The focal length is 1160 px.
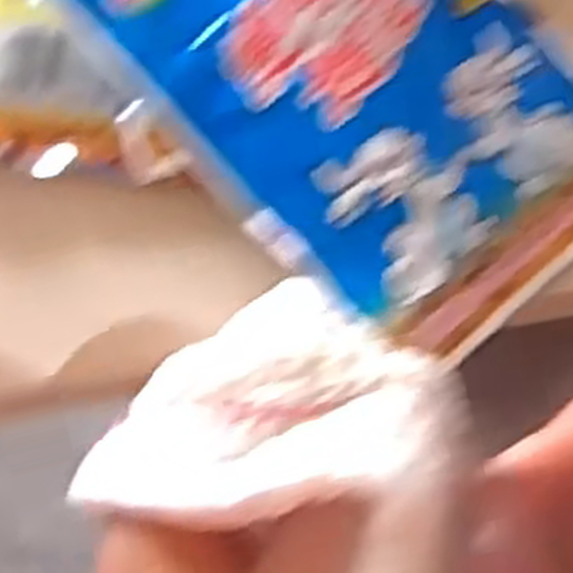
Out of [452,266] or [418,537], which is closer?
[418,537]

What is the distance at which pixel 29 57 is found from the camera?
317 millimetres

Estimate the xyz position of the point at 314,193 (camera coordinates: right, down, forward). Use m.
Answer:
(0.007, -0.023, 0.288)

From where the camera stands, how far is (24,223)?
31.5 centimetres

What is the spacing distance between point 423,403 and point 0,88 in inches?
6.50

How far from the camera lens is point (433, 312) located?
0.935ft

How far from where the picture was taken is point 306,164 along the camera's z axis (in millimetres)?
288

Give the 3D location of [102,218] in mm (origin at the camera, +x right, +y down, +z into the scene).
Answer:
(-49, -18, 316)

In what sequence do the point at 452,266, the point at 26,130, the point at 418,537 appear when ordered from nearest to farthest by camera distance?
the point at 418,537 → the point at 452,266 → the point at 26,130

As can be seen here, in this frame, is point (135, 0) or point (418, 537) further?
point (135, 0)

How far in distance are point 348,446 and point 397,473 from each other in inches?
0.44

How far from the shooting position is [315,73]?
291mm

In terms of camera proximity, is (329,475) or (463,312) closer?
(329,475)

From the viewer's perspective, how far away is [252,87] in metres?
0.291

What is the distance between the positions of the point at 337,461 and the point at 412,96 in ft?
0.402

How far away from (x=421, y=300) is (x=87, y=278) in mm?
90

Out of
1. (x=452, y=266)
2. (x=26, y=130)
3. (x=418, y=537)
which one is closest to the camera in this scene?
(x=418, y=537)

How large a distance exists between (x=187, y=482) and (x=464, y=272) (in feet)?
0.337

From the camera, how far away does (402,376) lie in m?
0.210

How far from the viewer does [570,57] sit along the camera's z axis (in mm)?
308

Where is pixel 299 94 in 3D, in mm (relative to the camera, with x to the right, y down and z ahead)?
(3, -47, 291)

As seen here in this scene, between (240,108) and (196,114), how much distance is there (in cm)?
1.1

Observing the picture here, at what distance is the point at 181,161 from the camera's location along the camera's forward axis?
0.960 feet
